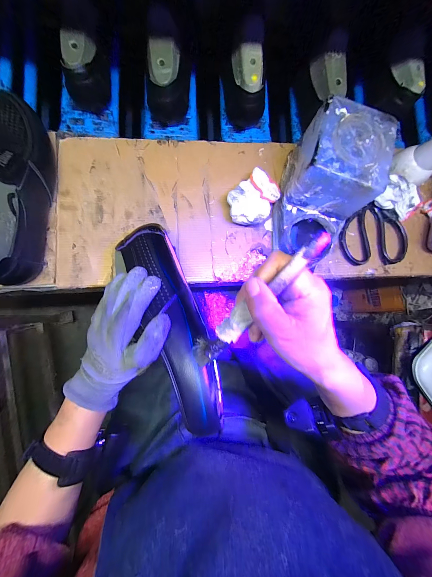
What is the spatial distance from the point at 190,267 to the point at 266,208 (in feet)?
0.486

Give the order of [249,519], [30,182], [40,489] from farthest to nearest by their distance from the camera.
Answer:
[30,182]
[40,489]
[249,519]

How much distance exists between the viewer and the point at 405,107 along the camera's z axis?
40.4 cm

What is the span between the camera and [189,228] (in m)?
0.362

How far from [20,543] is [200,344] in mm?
245

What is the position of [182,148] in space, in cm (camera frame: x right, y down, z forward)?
(-5.6, -23.1, 37.6)

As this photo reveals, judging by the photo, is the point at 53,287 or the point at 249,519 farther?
the point at 53,287

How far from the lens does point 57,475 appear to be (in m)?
0.253

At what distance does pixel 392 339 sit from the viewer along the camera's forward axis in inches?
25.32

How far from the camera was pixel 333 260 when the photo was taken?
38.0 cm

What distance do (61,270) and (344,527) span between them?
428 mm

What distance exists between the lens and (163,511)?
0.678 feet

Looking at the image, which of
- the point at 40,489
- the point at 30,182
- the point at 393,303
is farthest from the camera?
the point at 393,303

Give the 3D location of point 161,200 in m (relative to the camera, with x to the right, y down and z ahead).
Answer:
(-0.088, -0.139, 0.362)

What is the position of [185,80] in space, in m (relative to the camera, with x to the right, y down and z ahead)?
(-0.051, -0.350, 0.382)

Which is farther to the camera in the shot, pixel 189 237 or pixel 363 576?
pixel 189 237

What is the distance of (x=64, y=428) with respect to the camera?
0.859 ft

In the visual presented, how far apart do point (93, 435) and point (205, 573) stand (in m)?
0.183

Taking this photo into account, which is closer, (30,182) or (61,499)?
(61,499)

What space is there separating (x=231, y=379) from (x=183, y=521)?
0.242 m

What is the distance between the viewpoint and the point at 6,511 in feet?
0.786

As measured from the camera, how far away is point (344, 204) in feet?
1.010

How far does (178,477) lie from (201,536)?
0.206ft
